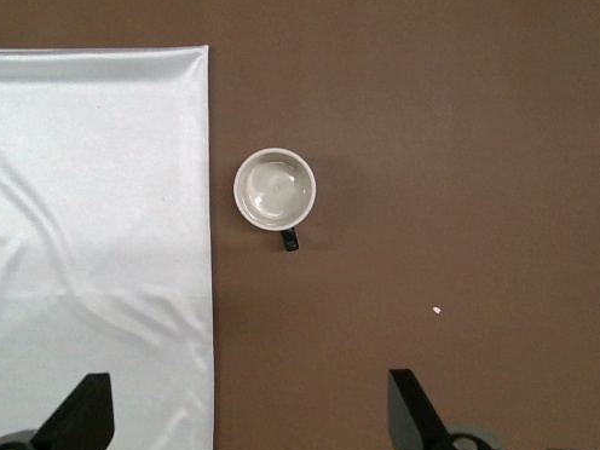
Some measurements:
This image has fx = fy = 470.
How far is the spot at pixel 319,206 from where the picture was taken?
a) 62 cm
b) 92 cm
a
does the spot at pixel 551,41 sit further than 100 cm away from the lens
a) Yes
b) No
b
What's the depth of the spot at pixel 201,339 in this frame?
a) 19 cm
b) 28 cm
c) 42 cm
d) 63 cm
d
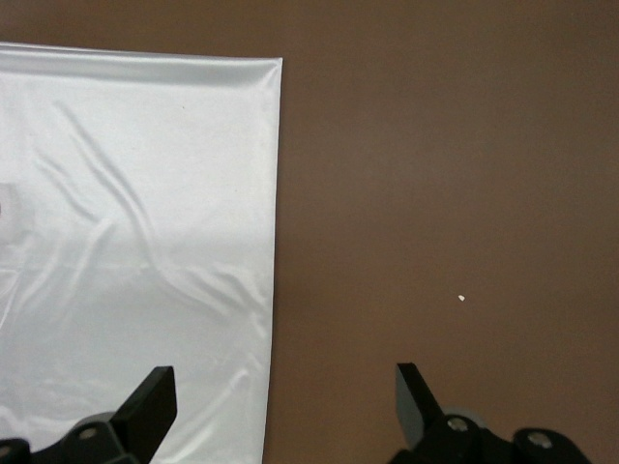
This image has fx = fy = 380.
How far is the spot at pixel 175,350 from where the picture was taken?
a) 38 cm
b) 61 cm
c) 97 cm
b
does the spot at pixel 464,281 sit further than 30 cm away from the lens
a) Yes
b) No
a
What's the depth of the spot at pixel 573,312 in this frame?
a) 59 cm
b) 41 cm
a
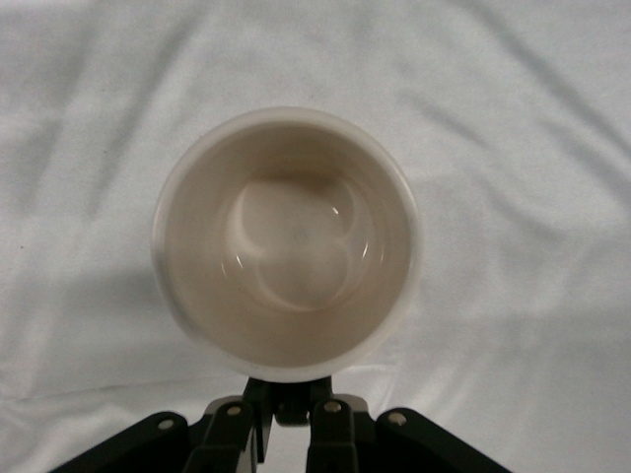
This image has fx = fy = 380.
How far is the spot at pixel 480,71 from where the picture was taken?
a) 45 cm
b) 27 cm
b
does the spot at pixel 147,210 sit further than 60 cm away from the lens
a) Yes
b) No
b
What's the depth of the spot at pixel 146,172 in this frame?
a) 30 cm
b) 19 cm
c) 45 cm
a
